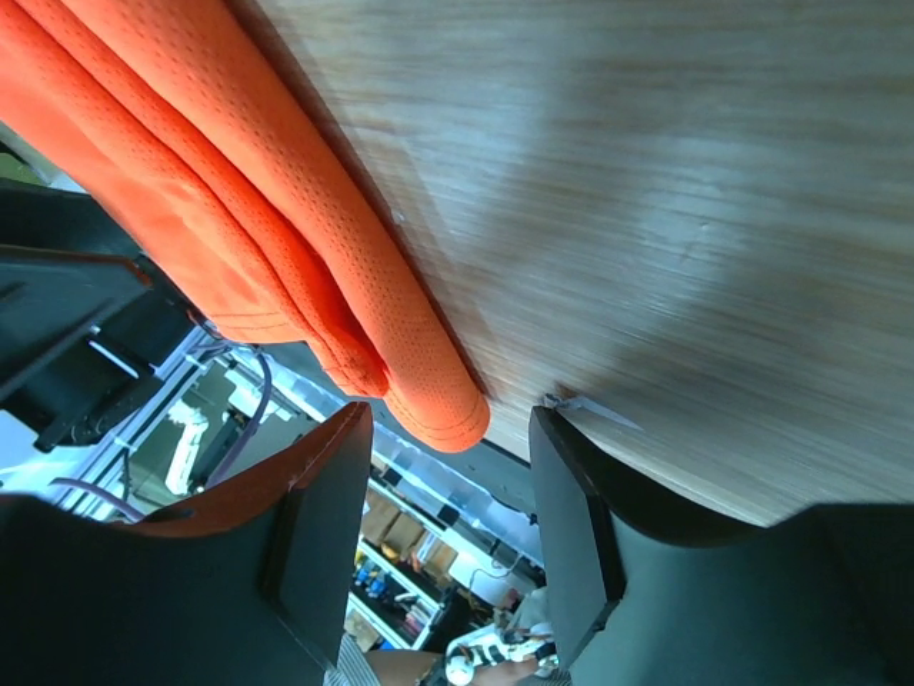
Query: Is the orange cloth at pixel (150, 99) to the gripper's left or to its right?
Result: Left
